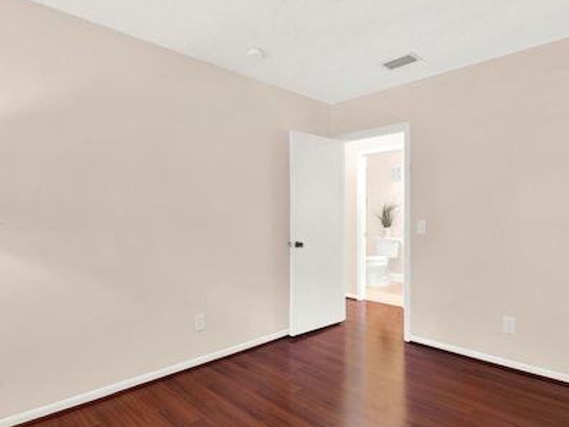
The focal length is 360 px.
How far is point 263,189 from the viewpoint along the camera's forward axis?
352 cm

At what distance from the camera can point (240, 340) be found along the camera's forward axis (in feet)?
10.8

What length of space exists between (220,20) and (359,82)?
1.65 m

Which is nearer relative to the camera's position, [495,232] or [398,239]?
[495,232]

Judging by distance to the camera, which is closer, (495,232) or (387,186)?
(495,232)

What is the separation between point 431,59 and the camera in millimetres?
3100

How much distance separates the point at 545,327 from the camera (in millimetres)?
2797

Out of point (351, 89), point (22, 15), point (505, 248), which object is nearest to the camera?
point (22, 15)

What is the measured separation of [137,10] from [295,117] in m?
1.90

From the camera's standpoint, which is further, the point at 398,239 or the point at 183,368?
the point at 398,239

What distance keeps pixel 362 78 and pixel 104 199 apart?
2548mm

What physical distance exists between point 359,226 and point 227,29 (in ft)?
11.1

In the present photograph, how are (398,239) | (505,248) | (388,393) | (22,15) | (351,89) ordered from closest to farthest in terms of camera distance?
(22,15)
(388,393)
(505,248)
(351,89)
(398,239)

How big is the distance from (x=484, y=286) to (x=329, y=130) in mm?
2340

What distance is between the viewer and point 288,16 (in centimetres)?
241

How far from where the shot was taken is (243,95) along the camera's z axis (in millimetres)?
3374

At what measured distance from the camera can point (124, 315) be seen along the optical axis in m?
2.54

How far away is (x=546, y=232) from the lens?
2.81 m

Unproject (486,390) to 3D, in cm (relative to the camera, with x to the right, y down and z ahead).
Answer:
(145, 127, 259)

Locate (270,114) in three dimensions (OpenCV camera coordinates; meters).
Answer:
(-0.14, -0.99, 3.62)

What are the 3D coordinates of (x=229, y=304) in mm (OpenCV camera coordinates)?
(-500, 815, 3194)

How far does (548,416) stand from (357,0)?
112 inches

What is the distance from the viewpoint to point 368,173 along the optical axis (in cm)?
742
